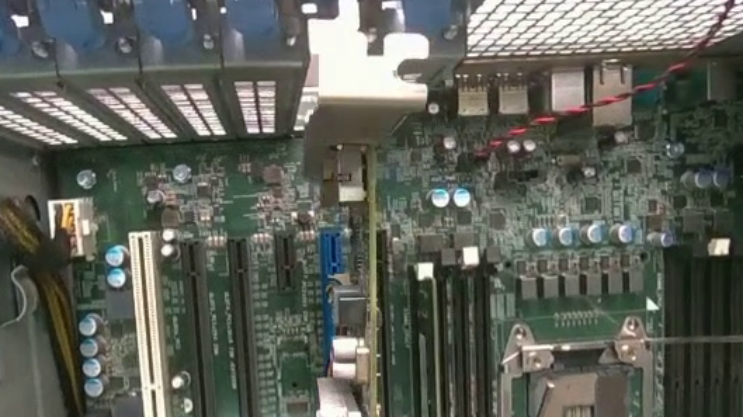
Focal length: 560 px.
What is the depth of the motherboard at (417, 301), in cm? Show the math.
Actual span ≈ 31.2 cm
Opposite edges: (76, 298), (740, 305)
Span in pixels = √((740 - 76)² + (305 - 298)²) = 664 px
Distance from the camera = focal length × actual span / span in pixels = 560 × 31.2 / 664 = 26.3 cm
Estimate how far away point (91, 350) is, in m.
0.240
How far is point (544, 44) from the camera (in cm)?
20.1
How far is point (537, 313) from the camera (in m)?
0.260
